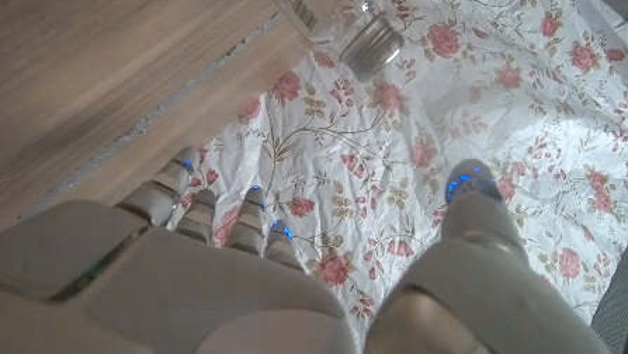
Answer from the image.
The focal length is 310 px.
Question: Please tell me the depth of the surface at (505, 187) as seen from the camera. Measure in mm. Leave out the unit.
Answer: 699

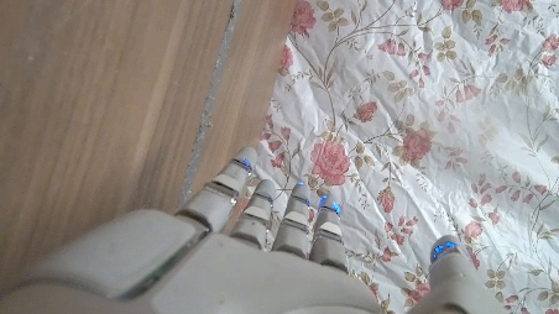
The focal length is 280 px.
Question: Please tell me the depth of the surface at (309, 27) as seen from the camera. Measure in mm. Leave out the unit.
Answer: 566

